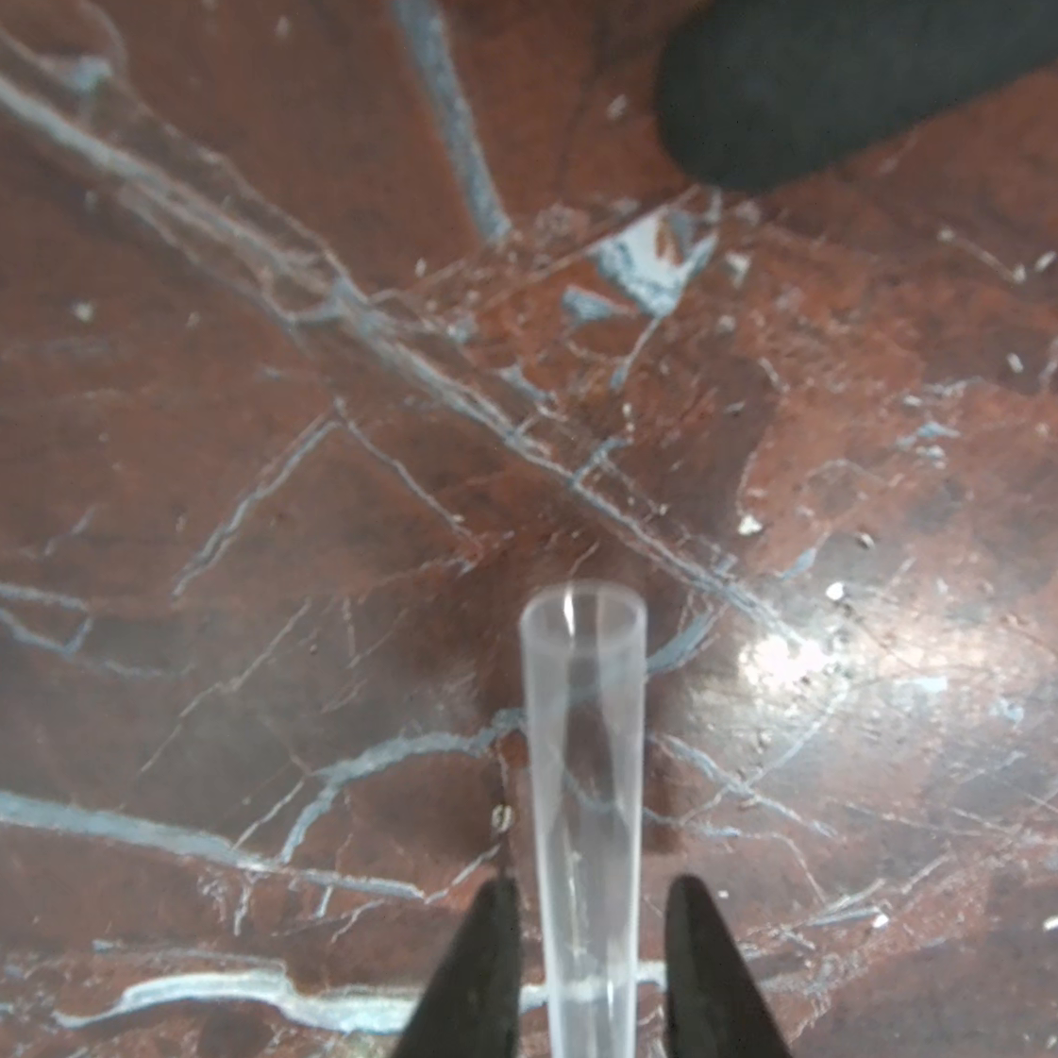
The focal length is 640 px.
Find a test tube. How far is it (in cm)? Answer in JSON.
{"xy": [585, 620], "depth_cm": 8.7}
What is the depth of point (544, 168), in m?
0.068
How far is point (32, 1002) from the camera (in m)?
0.117
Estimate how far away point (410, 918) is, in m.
0.109
